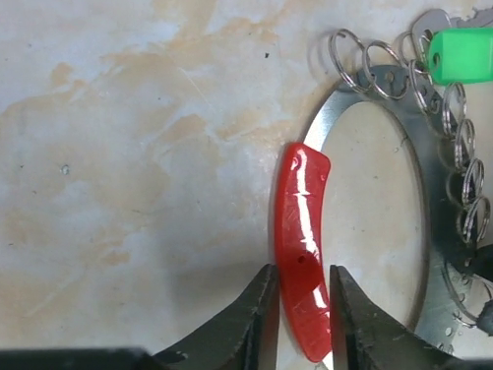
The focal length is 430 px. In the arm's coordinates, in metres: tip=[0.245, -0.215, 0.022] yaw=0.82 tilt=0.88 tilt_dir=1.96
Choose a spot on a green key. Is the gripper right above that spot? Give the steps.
Green key: pixel (467, 55)
Going straight down, the gripper lands at: (299, 275)
Offset right in the image ≈ 0.073 m
Offset up in the image ≈ 0.086 m
Image right, in the arm's axes = (cos(yaw), sin(yaw)) = (cos(0.82), sin(0.82)) = (0.682, 0.731)
Image up, in the arm's axes = (-sin(yaw), cos(yaw)) = (-0.731, 0.682)
Move = offset right × image right + offset up × image up = 0.073 × (0.682, 0.731) + 0.086 × (-0.731, 0.682) = (-0.013, 0.112) m
Target = tip + move = (0.245, -0.215) + (-0.013, 0.112) = (0.232, -0.103) m
Length of the move = √((-0.013)² + 0.112²) = 0.113 m
Lined up (within 0.02 m)? 0.113 ≥ 0.02, so no
